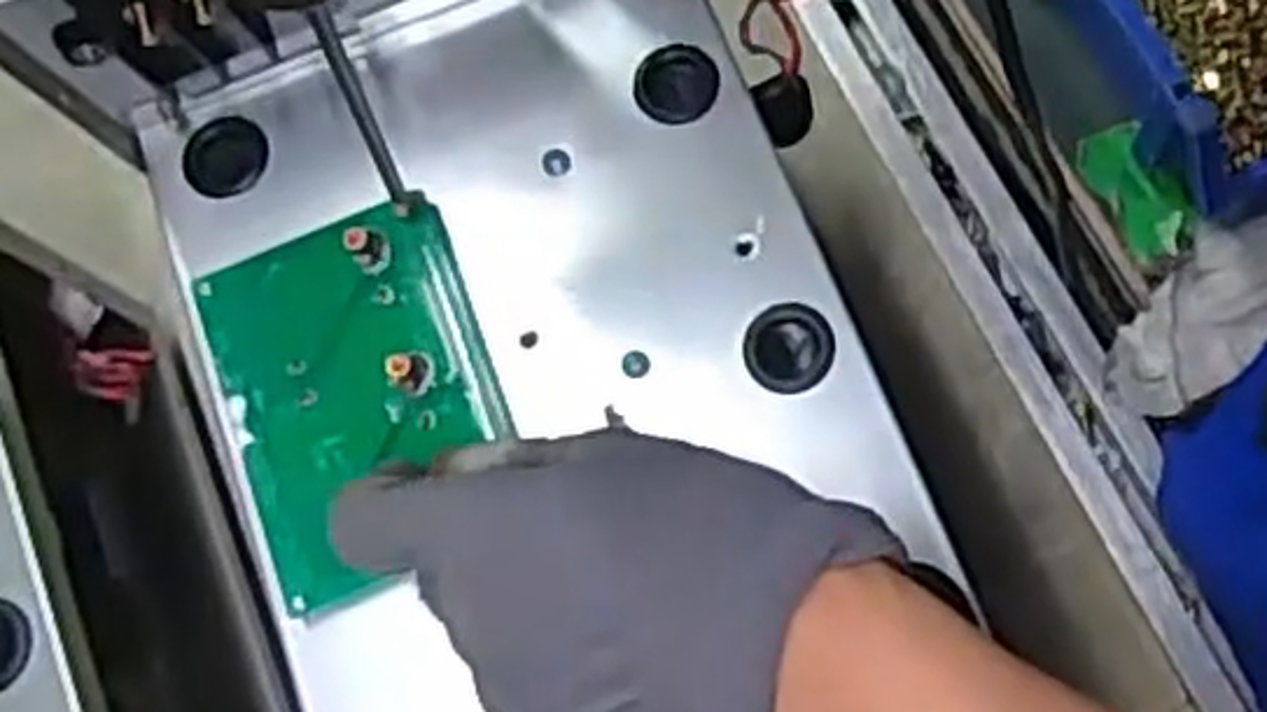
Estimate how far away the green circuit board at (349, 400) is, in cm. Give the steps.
Endpoints: (267, 251), (380, 588)
Physical span ≈ 10.1 cm
Span in the image = √((380 − 267)² + (588 − 251)²) = 355 px
Focal length ≈ 1540 px
Distance = focal length × physical span ÷ span in the image = 1540 × 10.1 ÷ 355 = 43.8 cm
